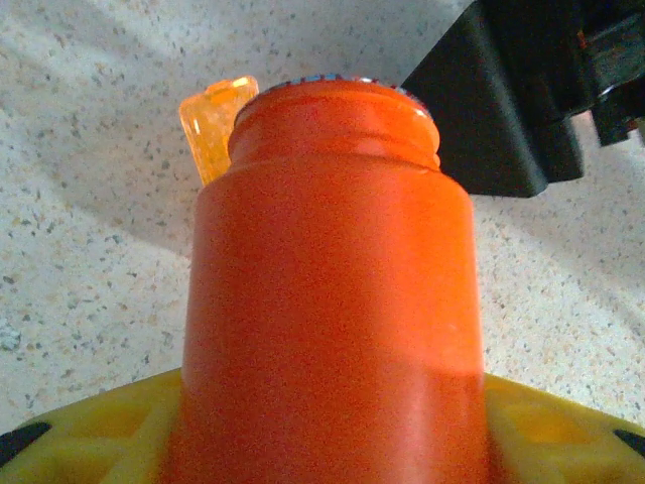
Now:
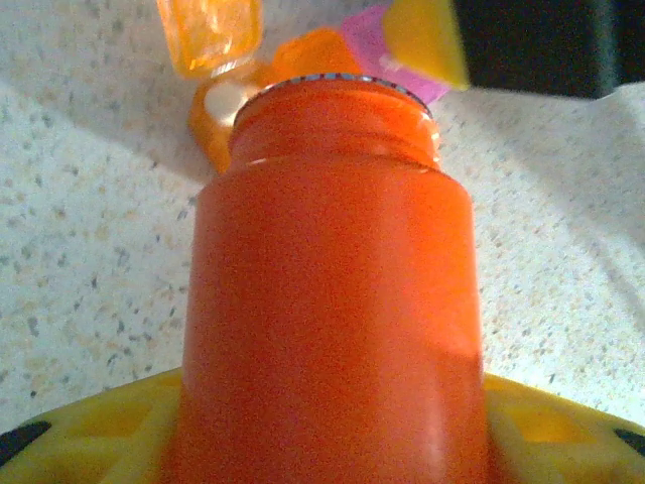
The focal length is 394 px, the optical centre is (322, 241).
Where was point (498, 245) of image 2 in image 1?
[502, 306]
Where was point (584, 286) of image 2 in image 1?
[603, 341]
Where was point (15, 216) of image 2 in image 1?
[92, 311]
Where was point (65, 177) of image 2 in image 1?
[126, 279]
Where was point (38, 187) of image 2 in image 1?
[108, 288]
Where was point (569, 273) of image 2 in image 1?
[584, 329]
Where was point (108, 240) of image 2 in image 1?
[157, 325]
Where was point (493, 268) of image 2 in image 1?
[498, 329]
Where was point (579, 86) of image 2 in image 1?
moved
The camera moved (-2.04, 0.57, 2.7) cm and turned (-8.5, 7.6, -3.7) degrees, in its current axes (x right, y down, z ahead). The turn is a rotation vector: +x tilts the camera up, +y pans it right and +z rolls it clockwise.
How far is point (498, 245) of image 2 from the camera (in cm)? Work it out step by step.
Match in image 1: (502, 306)
Lens distortion: small
Corrected for the turn = (502, 306) rotated by (8.5, -7.6, 3.7) degrees = (438, 254)
Shift in x = 438 - 498 = -60 px
Pixels from centre = 438 - 322 = 116 px
Depth = (focal length * move right - pixels from centre * move ahead) / shift = (394 * (-2.04) - 116 * 2.7) / (-60) = (-803.76 - 313.2) / (-60) = -1116.96 / (-60) = 18.6 cm
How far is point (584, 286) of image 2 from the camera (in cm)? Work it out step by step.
Match in image 1: (603, 341)
Lens distortion: small
Corrected for the turn = (603, 341) rotated by (8.5, -7.6, 3.7) degrees = (520, 290)
Shift in x = 520 - 584 = -64 px
Pixels from centre = 520 - 322 = 198 px
Depth = (focal length * move right - pixels from centre * move ahead) / shift = (394 * (-2.04) - 198 * 2.7) / (-64) = (-803.76 - 534.6) / (-64) = -1338.36 / (-64) = 20.9 cm
